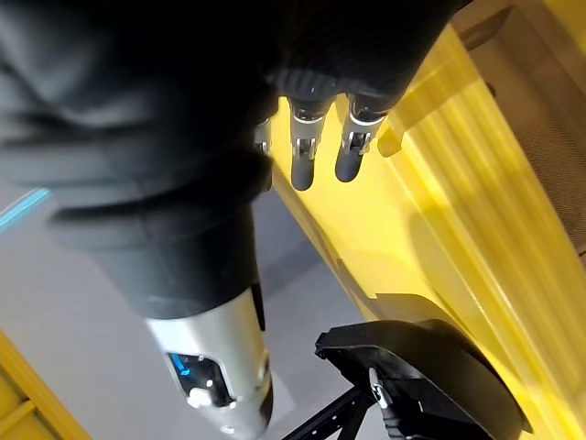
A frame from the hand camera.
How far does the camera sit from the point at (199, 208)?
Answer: Approx. 65mm
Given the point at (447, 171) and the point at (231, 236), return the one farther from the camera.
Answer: The point at (447, 171)
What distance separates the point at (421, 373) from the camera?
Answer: Approx. 235mm
